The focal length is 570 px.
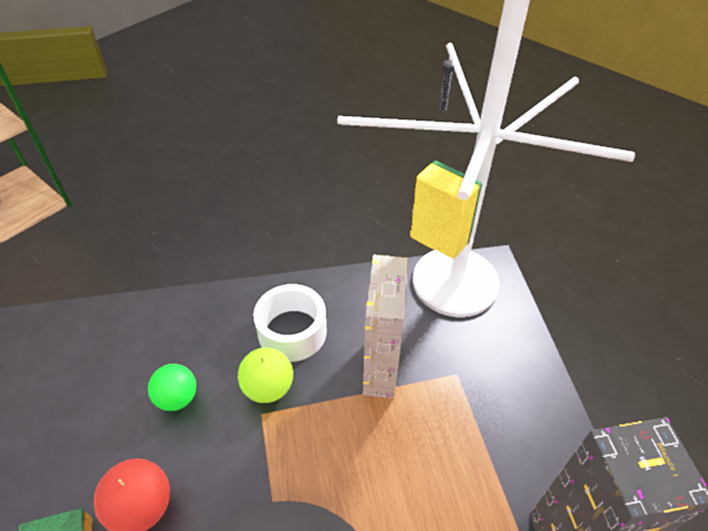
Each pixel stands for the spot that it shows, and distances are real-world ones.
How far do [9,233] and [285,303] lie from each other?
57.14 inches

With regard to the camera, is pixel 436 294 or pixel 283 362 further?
pixel 436 294

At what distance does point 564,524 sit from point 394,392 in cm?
24.5

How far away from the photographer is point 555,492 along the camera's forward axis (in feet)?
1.845

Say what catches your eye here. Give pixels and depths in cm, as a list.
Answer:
- sponge (444, 210): 60.4 cm
- box (384, 325): 61.3 cm
- ball (172, 387): 68.6 cm

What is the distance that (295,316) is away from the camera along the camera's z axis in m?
0.819

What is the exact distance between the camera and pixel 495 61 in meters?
0.581

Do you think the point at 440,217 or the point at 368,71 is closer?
the point at 440,217

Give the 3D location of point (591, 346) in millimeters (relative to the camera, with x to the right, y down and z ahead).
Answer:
(656, 225, 1574)

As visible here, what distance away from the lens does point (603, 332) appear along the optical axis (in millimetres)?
1605

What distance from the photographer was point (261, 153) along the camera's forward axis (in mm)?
2126

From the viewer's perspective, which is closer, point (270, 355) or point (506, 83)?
point (506, 83)

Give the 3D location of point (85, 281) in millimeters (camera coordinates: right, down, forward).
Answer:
(-810, 48, 1719)

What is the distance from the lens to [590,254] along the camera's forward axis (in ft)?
5.897

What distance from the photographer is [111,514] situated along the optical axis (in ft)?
1.909

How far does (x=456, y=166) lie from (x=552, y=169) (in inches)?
13.72

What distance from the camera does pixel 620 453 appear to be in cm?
46.4

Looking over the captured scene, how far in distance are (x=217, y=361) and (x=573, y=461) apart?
46.3cm
